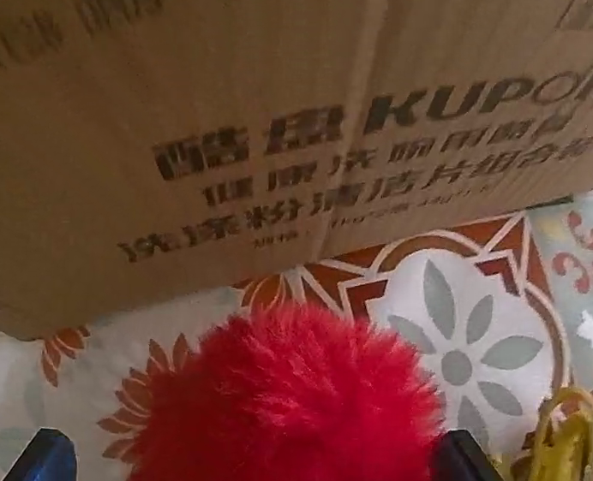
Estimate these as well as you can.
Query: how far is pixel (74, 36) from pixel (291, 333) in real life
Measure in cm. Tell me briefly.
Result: In the real scene, pixel (291, 333) and pixel (74, 36) are separated by 7.1 cm, point to point.
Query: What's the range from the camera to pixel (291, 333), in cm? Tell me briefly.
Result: The depth of pixel (291, 333) is 10.5 cm.
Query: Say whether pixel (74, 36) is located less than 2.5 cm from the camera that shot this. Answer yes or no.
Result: no
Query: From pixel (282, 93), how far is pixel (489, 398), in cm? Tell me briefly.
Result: In the real scene, pixel (282, 93) and pixel (489, 398) are separated by 13.1 cm, point to point.
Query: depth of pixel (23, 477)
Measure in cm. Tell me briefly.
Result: Pixel (23, 477) appears at a camera distance of 8.2 cm.
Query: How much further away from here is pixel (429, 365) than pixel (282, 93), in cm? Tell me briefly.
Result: Depth-wise, pixel (429, 365) exceeds pixel (282, 93) by 8.7 cm.
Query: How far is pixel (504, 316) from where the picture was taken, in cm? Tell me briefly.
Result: Seen from the camera, pixel (504, 316) lies at a depth of 17.4 cm.
